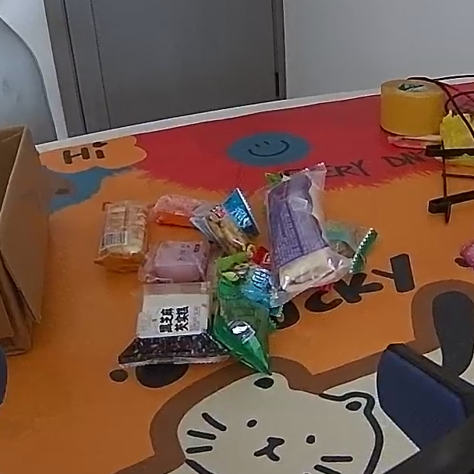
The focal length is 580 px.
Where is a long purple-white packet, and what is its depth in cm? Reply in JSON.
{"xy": [297, 223], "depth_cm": 43.4}
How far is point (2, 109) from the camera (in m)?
1.126
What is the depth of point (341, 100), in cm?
77.3
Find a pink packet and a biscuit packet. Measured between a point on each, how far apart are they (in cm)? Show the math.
Pink packet: pixel (176, 259), depth ~ 45.6 cm
Biscuit packet: pixel (123, 235), depth ~ 49.5 cm
Offset in the image plane ~ 4.9 cm
Depth offset = 49.5 - 45.6 = 3.9 cm
Total distance = sqrt(offset in the image plane**2 + depth offset**2) = sqrt(4.9**2 + 3.9**2) = 6.3 cm
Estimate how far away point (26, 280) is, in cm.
40.4
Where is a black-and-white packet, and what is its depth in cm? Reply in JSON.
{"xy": [172, 324], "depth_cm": 38.3}
